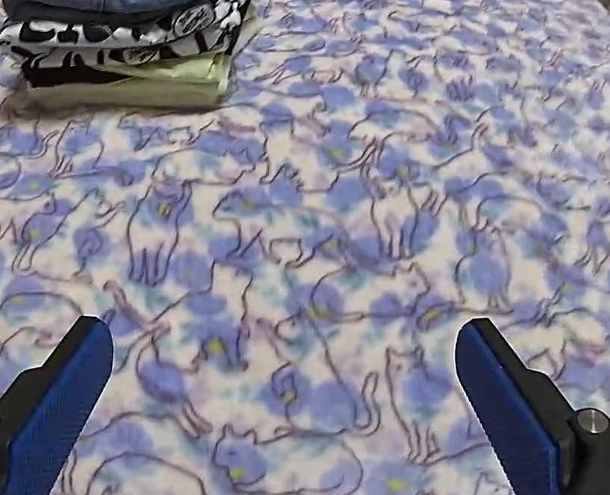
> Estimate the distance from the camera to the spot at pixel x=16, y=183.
44.8 cm
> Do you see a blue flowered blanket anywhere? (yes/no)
Yes
